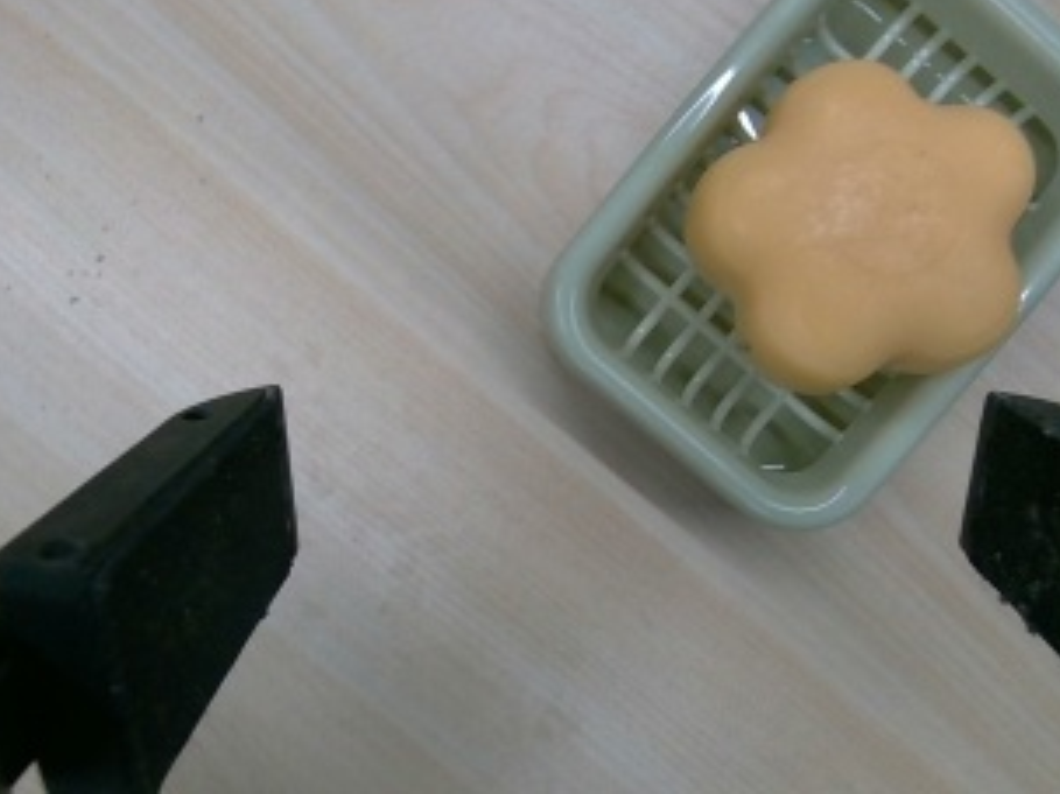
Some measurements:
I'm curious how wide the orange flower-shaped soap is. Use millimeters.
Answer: 62 mm
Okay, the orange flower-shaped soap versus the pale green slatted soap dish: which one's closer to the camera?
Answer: the orange flower-shaped soap
